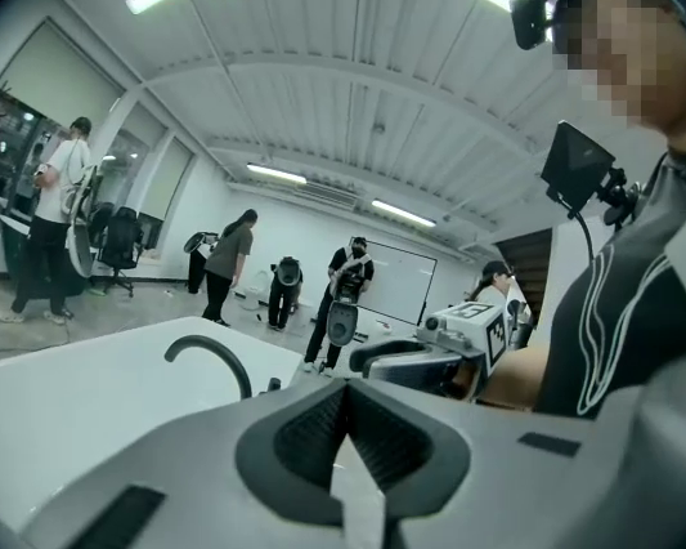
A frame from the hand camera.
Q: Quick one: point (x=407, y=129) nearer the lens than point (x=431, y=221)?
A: yep
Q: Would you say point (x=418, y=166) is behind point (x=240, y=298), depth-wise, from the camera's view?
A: nope
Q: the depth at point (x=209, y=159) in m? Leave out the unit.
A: 3.06
